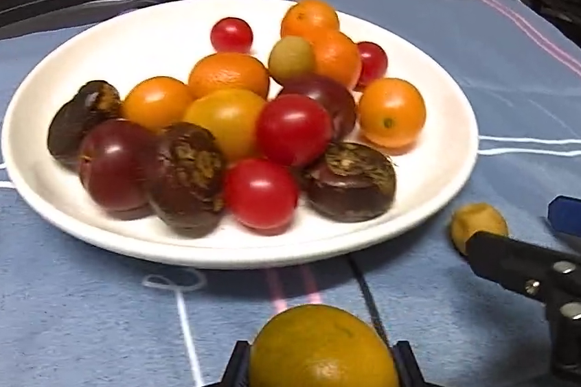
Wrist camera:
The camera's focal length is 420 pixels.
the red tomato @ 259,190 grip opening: 3 centimeters
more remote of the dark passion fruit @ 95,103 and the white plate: the white plate
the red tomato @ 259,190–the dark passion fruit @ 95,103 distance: 9 centimeters
